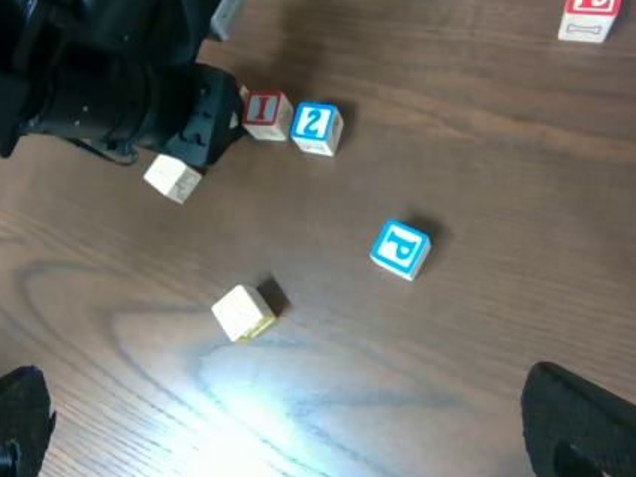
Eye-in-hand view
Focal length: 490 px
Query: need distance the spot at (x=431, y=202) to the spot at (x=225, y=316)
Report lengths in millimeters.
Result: 172 millimeters.
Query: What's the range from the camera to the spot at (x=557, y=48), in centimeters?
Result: 35.9 centimeters.
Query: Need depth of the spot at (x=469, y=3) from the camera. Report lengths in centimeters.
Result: 38.4 centimeters.
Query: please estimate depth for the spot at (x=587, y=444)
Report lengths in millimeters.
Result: 79 millimeters.
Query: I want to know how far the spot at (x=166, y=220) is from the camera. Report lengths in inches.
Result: 16.4 inches.
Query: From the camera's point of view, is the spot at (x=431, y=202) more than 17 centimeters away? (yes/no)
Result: Yes.
